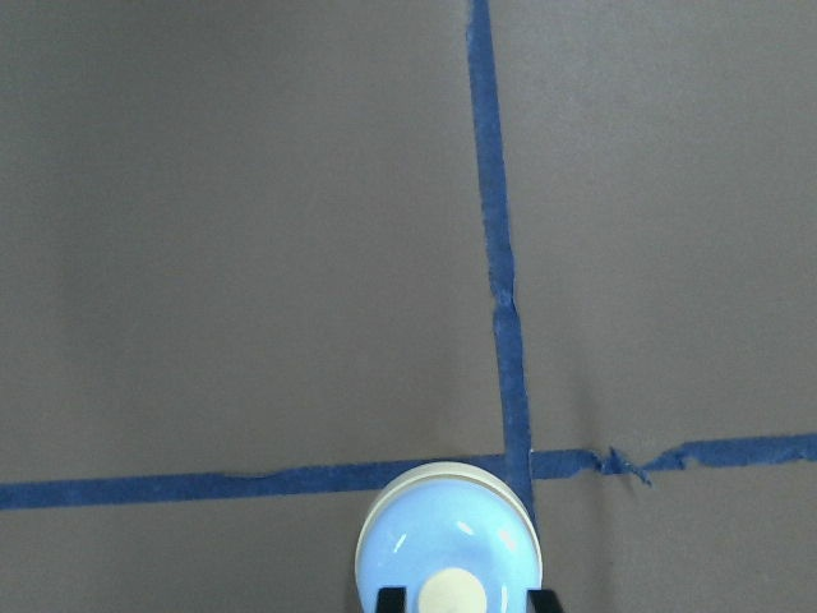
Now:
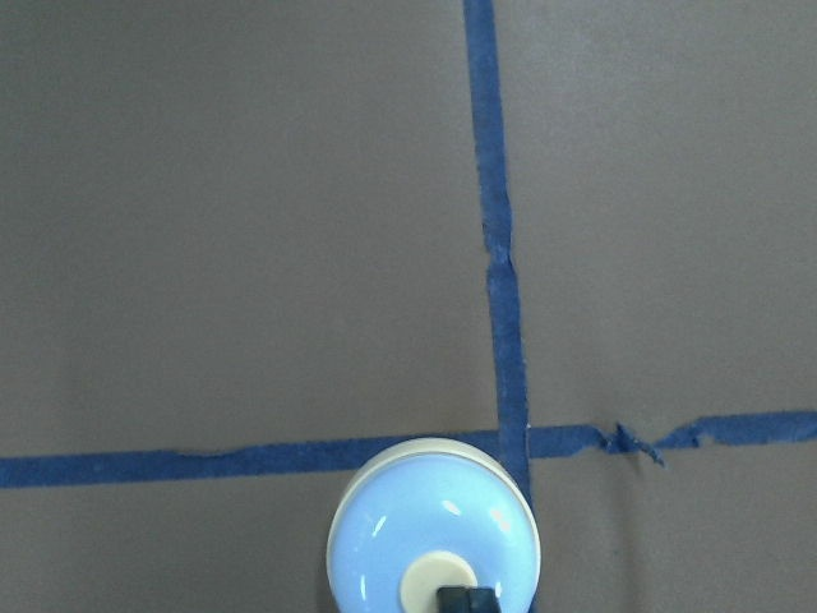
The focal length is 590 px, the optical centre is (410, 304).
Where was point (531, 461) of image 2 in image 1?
[534, 482]
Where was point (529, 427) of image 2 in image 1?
[532, 451]
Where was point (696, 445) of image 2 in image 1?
[682, 467]
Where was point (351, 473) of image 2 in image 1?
[375, 493]
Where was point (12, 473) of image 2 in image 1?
[83, 493]
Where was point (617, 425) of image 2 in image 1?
[610, 450]
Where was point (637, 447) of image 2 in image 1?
[628, 469]
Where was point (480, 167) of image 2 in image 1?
[486, 222]
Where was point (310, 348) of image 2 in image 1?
[338, 382]
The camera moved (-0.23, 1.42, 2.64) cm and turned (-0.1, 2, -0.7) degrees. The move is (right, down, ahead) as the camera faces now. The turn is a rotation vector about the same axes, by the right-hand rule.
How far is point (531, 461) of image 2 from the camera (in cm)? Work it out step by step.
Match in image 1: (534, 482)
Lens distortion: small
Corrected for the turn = (534, 482) rotated by (0.1, -2, 0.7) degrees = (510, 481)
Parallax in x = 510 - 531 = -21 px
Pixels from centre = 510 - 410 = 100 px
Depth = (focal length × move right - pixels from centre × move ahead) / parallax = (590 × (-0.23) - 100 × 2.64) / (-21) = (-135.7 - 264) / (-21) = -399.7 / (-21) = 19.0 cm
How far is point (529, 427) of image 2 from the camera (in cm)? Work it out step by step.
Match in image 1: (532, 451)
Lens distortion: small
Corrected for the turn = (532, 451) rotated by (0.1, -2, 0.7) degrees = (509, 450)
Parallax in y = 450 - 427 = 23 px
Pixels from centre = 450 - 304 = 146 px
Depth = (focal length × move down - pixels from centre × move ahead) / parallax = (590 × 1.42 - 146 × 2.64) / 23 = (837.8 - 385.44) / 23 = 452.36 / 23 = 19.7 cm
